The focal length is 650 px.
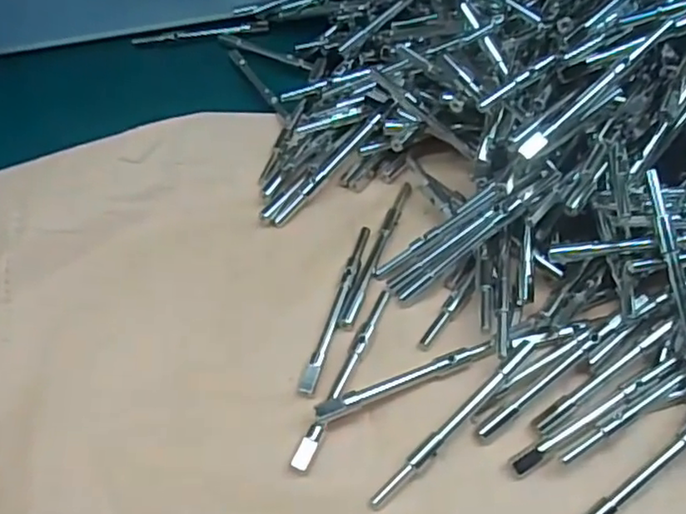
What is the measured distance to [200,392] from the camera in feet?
1.154

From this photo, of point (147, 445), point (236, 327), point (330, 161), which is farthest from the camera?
point (330, 161)

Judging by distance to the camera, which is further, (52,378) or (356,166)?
(356,166)

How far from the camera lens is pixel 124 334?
37.2 centimetres

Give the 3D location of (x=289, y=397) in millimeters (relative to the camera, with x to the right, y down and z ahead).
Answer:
(-28, 75, 346)

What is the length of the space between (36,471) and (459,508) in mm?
208

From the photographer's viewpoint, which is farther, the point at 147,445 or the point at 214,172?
the point at 214,172

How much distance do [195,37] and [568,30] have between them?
0.314 m

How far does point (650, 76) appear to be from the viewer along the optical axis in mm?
360

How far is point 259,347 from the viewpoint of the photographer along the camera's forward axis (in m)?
0.365

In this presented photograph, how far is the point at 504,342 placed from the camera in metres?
0.337

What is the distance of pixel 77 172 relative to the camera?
1.373ft

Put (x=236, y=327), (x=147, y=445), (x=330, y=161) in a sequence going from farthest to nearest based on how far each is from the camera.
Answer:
(x=330, y=161) > (x=236, y=327) > (x=147, y=445)

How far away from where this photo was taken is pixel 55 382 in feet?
1.169

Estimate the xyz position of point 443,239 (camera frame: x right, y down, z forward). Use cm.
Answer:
(5.9, -1.0, 37.8)

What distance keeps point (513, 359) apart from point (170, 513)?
0.184 m

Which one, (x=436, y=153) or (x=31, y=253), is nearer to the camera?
(x=31, y=253)

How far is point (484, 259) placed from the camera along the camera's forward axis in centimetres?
36.8

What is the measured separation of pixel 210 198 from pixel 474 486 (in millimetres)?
243

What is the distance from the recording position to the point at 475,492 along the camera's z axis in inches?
12.04

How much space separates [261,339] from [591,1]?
27.6 cm

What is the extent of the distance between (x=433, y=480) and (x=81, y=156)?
0.959ft

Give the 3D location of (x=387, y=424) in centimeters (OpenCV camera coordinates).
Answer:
(2.3, 8.7, 33.4)
